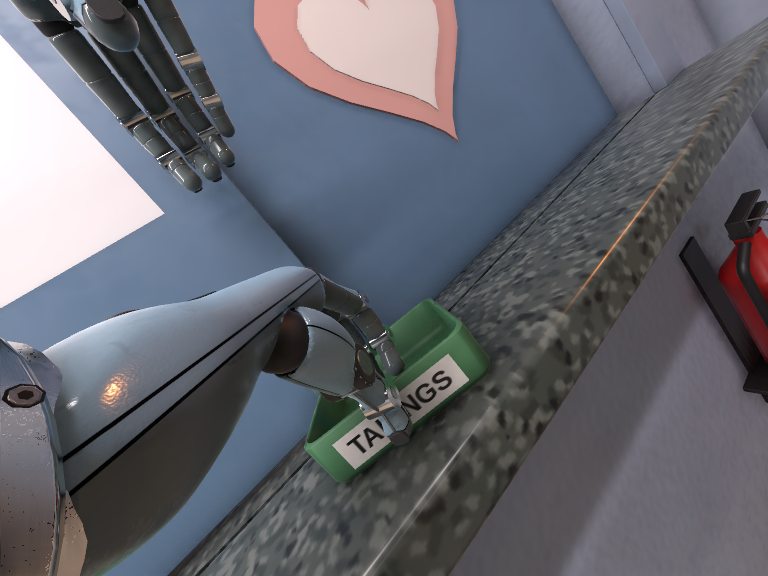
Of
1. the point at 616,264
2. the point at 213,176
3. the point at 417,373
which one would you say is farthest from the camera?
the point at 213,176

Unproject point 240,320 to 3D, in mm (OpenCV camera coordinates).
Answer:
(-41, 9, 79)

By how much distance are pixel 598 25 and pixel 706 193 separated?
15.38 inches

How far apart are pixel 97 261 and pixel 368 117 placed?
345mm

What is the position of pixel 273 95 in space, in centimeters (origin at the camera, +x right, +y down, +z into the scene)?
(-13.7, -23.8, 34.7)

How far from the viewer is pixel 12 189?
0.235 meters

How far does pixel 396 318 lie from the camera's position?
375mm

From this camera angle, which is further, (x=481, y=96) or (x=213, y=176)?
(x=481, y=96)

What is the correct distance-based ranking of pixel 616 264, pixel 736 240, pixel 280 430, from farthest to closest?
pixel 736 240
pixel 280 430
pixel 616 264

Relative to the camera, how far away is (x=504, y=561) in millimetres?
328

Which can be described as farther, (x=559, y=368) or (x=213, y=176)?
(x=213, y=176)

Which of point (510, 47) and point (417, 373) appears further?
point (510, 47)

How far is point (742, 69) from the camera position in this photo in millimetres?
337

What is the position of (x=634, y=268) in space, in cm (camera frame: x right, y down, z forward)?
(19.8, -1.5, 22.1)

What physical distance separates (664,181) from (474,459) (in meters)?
0.292

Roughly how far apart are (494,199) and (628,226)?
0.794 feet

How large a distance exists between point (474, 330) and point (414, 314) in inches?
2.45

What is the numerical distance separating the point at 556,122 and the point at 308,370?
636mm

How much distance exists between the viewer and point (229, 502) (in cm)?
26.7

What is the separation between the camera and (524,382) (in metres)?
0.174

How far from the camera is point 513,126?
18.92 inches

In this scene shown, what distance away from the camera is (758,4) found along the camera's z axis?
1.868 ft

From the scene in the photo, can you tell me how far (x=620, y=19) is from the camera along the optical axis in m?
0.501
